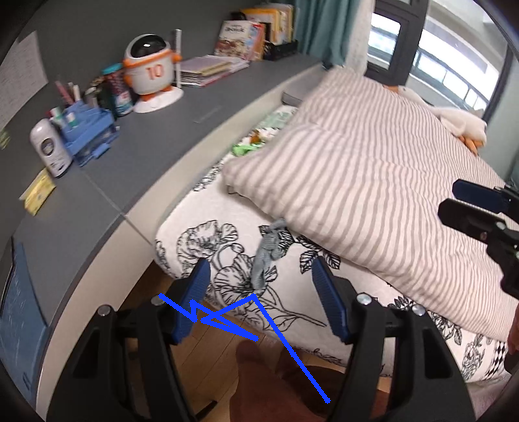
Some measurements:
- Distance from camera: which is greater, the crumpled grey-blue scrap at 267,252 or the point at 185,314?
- the crumpled grey-blue scrap at 267,252
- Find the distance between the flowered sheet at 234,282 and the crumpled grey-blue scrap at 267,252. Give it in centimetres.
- 9 cm
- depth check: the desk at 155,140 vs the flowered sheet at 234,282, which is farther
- the desk
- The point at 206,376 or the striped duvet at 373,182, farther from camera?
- the point at 206,376
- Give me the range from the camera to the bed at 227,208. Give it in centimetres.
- 42 cm
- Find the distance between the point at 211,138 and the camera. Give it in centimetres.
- 45 cm
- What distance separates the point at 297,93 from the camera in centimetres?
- 66 cm
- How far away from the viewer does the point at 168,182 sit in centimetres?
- 39 cm
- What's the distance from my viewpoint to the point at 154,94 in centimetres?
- 48 cm
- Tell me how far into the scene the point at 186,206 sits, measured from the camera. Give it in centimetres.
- 43 cm
